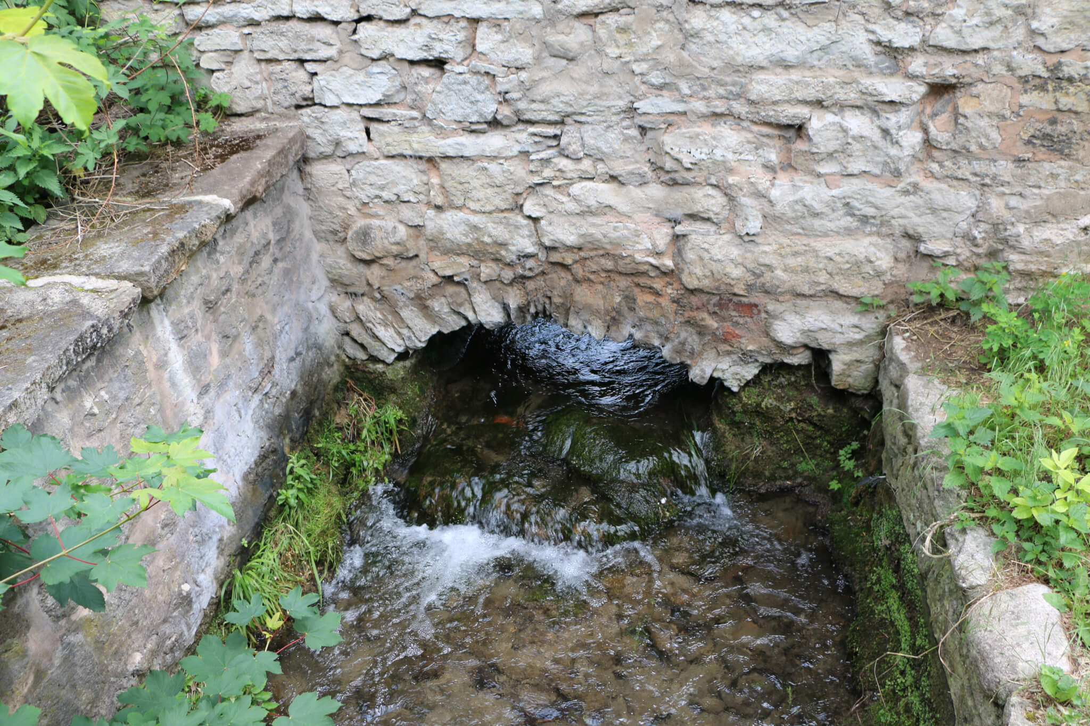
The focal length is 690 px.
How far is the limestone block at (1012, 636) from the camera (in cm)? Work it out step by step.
Endpoints: (985, 597), (1016, 689)
Physical size ≈ 25.6 cm
Apparent size = √((1016 − 985)² + (689 − 597)²) = 97 px
Depth = focal length × physical size / apparent size = 690 × 25.6 / 97 = 182.1 cm
